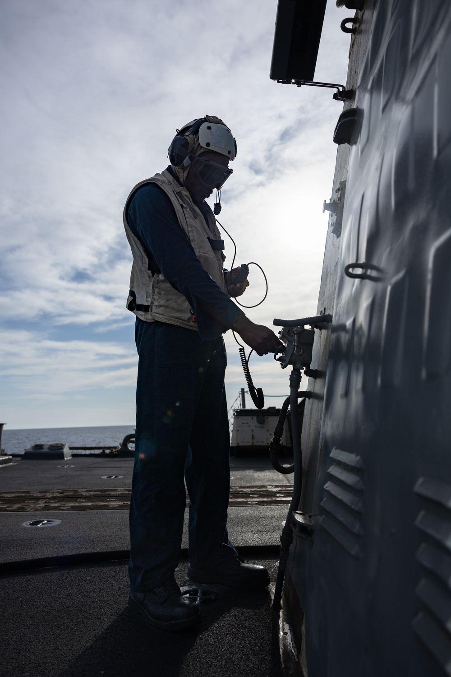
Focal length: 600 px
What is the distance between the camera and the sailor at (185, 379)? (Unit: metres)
The camera is separated from the sailor at (185, 379) by 2.05 metres.

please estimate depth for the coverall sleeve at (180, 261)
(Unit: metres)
The depth of the coverall sleeve at (180, 261) is 1.98 metres.

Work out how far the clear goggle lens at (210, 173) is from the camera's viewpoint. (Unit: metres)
The estimated depth of the clear goggle lens at (210, 173) from the camera is 2.25 metres.

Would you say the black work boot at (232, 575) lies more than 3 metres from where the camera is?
No

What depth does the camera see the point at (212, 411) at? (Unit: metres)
Seen from the camera, the point at (212, 411) lies at a depth of 2.26 metres.

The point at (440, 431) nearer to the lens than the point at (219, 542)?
Yes

